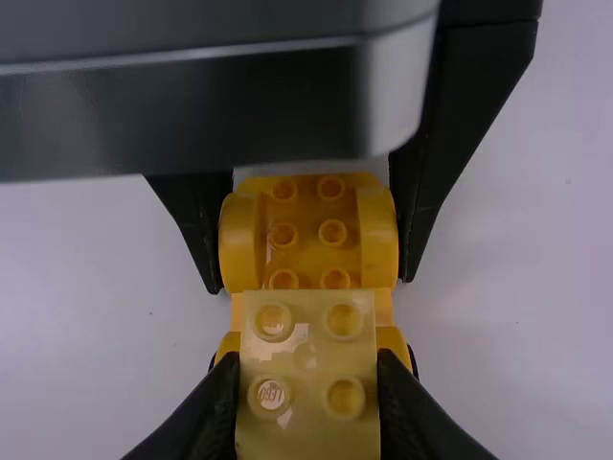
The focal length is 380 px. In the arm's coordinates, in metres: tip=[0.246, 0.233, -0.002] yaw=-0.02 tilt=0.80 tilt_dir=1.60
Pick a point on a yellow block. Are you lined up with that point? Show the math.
Yellow block: at (307, 406)
Spot straight below the gripper: (310, 372)
Offset right in the image ≈ -0.001 m
Offset up in the image ≈ -0.007 m
Image right, in the arm's axes = (cos(yaw), sin(yaw)) = (cos(-0.02), sin(-0.02)) = (1.000, -0.020)
Image up, in the arm's axes = (-sin(yaw), cos(yaw)) = (0.020, 1.000)
Move = offset right · image right + offset up · image up = -0.001 · (1.000, -0.020) + (-0.007) · (0.020, 1.000) = (-0.001, -0.007) m
Goal = tip + move = (0.246, 0.233) + (-0.001, -0.007) = (0.245, 0.226) m
Distance to move = √((-0.001)² + (-0.007)²) = 0.007 m
Lined up (within 0.02 m)? 0.007 < 0.02, so yes
